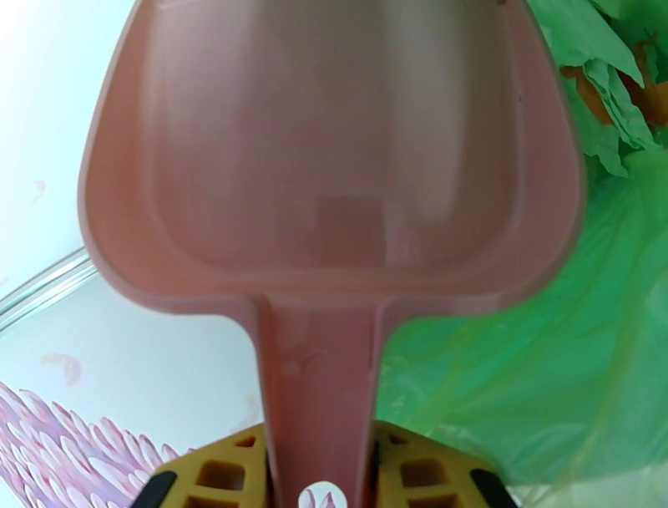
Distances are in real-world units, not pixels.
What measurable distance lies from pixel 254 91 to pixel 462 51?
2.93 inches

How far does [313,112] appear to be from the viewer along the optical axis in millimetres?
104

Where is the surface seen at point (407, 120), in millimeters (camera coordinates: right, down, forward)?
(26, -45, 103)

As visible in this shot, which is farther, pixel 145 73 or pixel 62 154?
pixel 62 154

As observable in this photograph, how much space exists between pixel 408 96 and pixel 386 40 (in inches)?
0.91

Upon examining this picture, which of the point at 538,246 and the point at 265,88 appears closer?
the point at 538,246

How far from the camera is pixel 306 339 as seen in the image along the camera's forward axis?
0.068 m

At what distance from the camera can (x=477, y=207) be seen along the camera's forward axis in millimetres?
102

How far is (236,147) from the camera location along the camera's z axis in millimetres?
105

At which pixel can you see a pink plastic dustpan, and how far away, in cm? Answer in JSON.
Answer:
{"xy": [334, 150], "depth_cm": 10.4}

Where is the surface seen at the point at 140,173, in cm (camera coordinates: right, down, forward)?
(-6.3, -3.0, 10.3)

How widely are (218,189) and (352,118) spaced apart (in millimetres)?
48

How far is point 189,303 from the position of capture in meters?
0.070

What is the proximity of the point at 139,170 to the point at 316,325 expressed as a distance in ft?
0.270

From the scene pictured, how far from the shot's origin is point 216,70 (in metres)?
0.103

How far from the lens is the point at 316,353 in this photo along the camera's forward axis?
0.069 metres

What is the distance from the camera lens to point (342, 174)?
0.344ft

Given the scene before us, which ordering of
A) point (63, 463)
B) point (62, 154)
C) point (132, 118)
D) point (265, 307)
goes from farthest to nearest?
point (63, 463) → point (62, 154) → point (132, 118) → point (265, 307)
